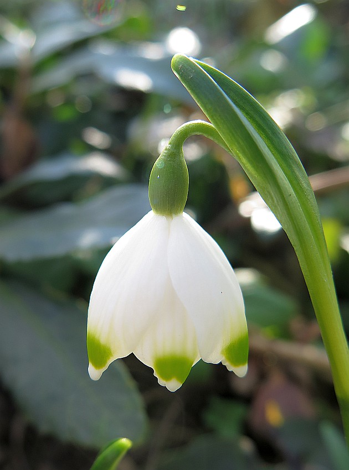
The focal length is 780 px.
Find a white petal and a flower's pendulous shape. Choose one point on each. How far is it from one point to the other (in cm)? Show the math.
White petal: at (128, 290), depth ≈ 10.4 cm
Flower's pendulous shape: at (167, 290), depth ≈ 10.4 cm
Difference in the image plane ≈ 0.5 cm
Depth difference = 10.4 − 10.4 = 0.0 cm
Straight-line distance = √(difference in the image plane² + depth difference²) = √(0.5² + 0.0²) = 0.5 cm
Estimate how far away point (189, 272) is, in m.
0.104
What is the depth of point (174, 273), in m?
0.104
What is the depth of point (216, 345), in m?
0.104
